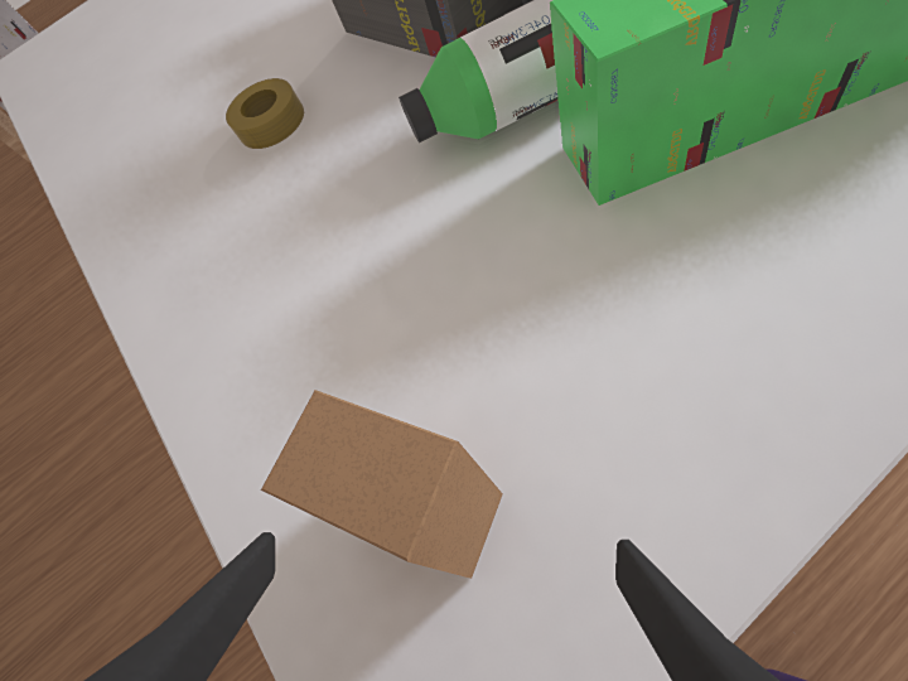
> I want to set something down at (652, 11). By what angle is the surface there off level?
0 degrees
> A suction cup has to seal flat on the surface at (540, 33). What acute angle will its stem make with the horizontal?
57 degrees
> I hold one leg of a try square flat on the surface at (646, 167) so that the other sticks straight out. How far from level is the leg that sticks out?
0 degrees
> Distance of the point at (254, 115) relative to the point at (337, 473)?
14.4 in
